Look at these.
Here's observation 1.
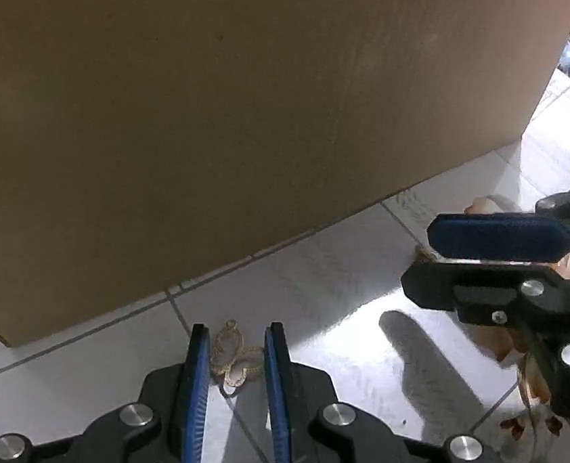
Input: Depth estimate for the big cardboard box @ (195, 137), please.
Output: The camera is 9.6 cm from the big cardboard box @ (195, 137).
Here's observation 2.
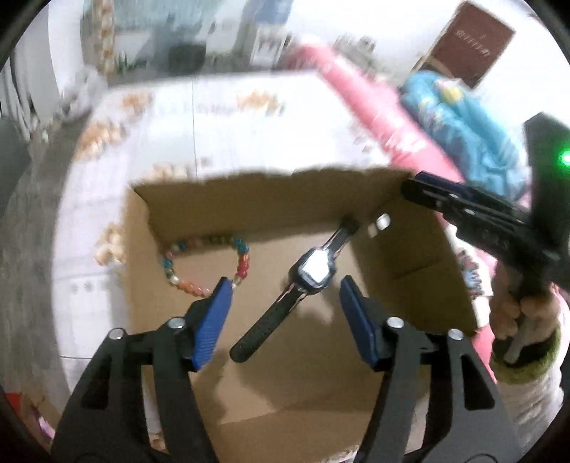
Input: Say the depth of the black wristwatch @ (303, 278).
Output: Roughly 21.0 cm.
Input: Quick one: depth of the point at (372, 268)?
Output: Estimated at 28.6 cm.
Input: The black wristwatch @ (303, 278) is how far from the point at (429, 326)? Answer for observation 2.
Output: About 19.6 cm.
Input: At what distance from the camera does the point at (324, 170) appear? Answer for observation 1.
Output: It's roughly 13.6 cm from the lens.
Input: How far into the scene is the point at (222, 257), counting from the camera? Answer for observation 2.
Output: It's 23.6 cm away.
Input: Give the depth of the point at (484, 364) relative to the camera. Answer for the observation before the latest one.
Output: About 13.5 cm.
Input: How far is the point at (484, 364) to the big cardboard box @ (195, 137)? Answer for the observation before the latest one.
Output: It's about 12.5 cm.
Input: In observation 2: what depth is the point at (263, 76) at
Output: Maybe 46.5 cm.
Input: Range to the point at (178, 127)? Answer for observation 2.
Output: About 31.2 cm.
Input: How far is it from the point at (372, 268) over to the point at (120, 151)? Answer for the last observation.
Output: That's roughly 42.4 cm.
